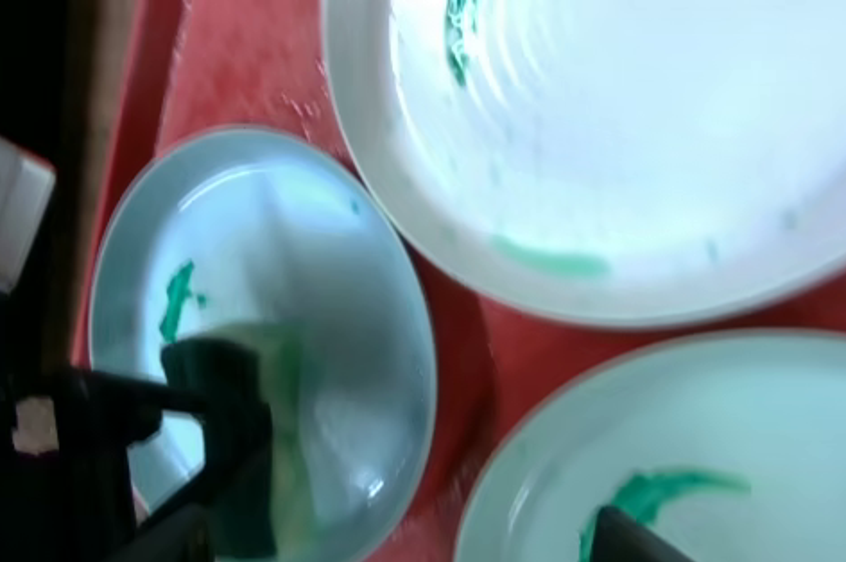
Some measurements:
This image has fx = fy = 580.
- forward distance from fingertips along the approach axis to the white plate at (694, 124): 10 cm
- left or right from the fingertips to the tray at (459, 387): Right
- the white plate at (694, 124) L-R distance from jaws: Right 8 cm
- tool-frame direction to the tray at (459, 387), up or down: Down
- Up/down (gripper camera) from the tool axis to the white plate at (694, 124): Up
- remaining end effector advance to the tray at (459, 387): 11 cm
